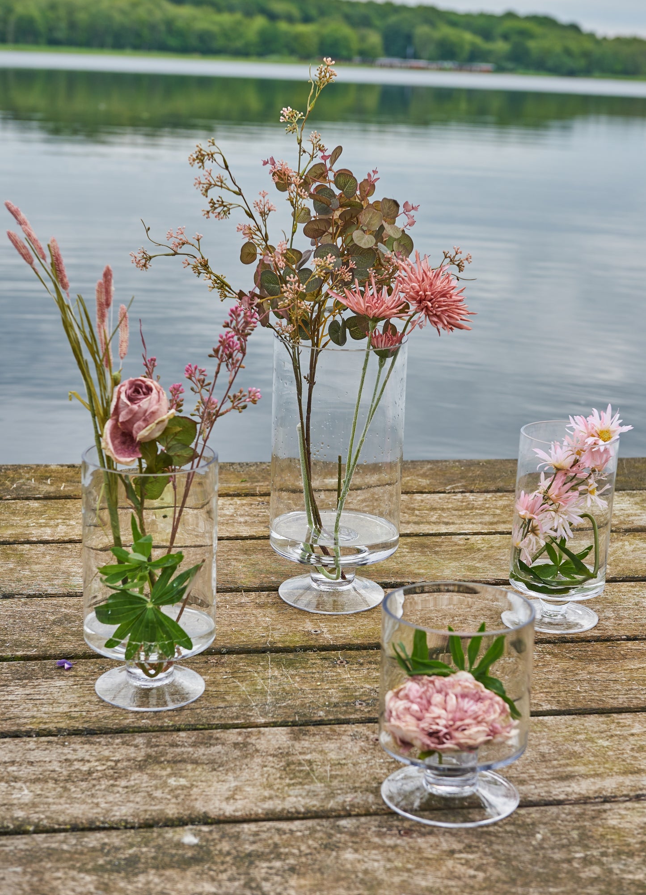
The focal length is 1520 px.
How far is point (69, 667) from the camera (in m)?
1.436
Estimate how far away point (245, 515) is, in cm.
185.7
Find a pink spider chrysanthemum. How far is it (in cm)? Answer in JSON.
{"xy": [432, 294], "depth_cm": 139.5}
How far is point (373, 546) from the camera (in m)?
1.567
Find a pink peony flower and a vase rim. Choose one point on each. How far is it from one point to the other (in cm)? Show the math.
Pink peony flower: pixel (446, 713), depth ~ 116.0 cm
Vase rim: pixel (463, 591), depth ~ 126.7 cm
Offset in the image plane ~ 8.6 cm
Depth offset = 126.7 - 116.0 = 10.7 cm
Total distance = sqrt(offset in the image plane**2 + depth offset**2) = sqrt(8.6**2 + 10.7**2) = 13.7 cm
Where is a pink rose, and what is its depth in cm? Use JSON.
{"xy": [134, 418], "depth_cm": 127.5}
